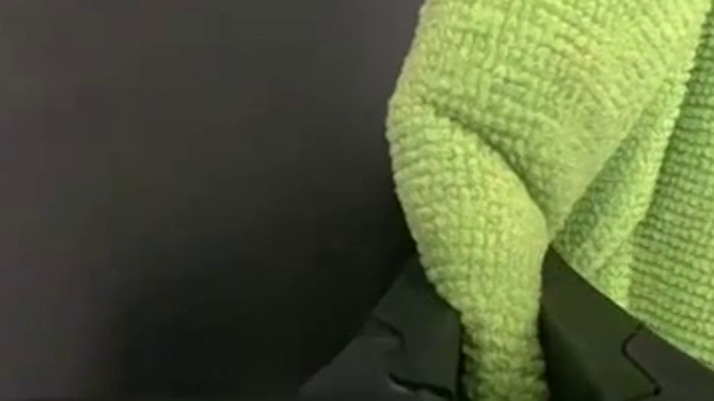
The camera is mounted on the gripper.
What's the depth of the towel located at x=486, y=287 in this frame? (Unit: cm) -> ~7.7 cm
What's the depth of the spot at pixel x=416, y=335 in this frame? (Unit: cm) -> ~7.2 cm
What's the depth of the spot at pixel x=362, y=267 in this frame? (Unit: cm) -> ~11.6 cm
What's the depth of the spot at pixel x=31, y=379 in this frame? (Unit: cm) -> ~12.0 cm
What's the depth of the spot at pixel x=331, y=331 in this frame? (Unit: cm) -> ~11.7 cm
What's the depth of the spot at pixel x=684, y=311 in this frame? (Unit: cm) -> ~10.2 cm
